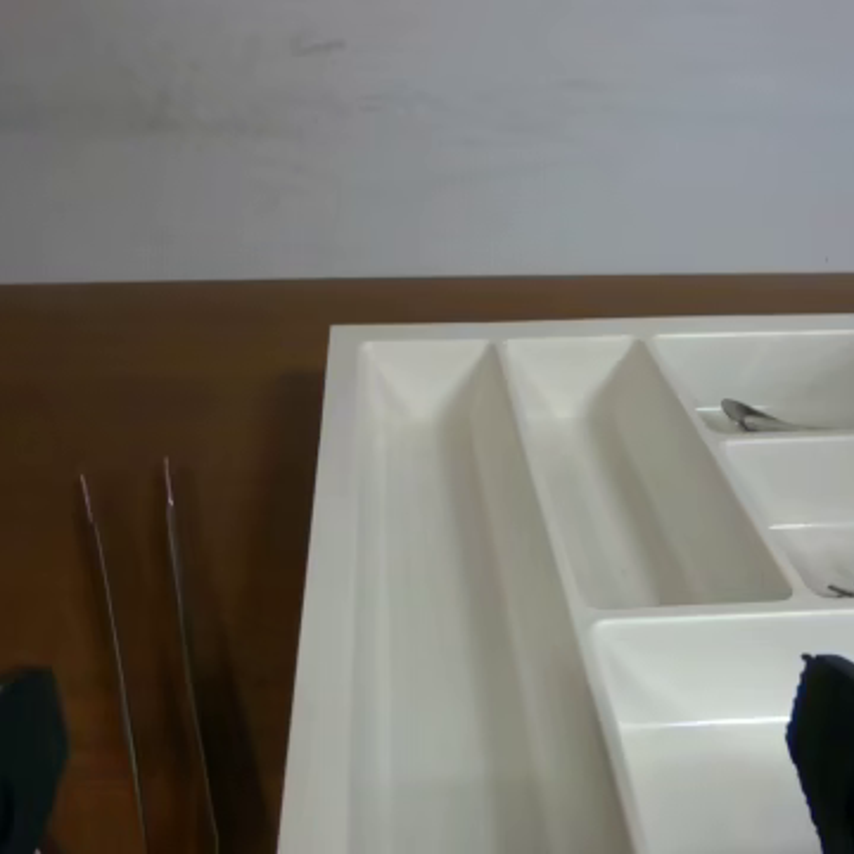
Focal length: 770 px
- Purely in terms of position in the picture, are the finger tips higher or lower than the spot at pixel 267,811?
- The finger tips are higher in the picture.
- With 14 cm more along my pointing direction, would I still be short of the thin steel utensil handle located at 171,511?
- yes
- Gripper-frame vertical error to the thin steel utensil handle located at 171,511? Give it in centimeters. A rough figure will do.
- Go 13 cm down.
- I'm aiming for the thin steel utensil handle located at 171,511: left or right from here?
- Pretty sure it's left.
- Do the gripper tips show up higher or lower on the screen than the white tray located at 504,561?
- In the photo, the gripper tips appear lower than the white tray located at 504,561.
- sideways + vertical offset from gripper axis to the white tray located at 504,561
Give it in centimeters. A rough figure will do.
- Shift 3 cm right and 13 cm down.
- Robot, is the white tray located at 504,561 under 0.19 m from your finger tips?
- no
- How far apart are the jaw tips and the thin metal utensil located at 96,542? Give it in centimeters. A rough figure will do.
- About 30 cm straight-line.
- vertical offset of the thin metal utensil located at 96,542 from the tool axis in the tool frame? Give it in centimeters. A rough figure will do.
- The gripper should go 13 cm down.
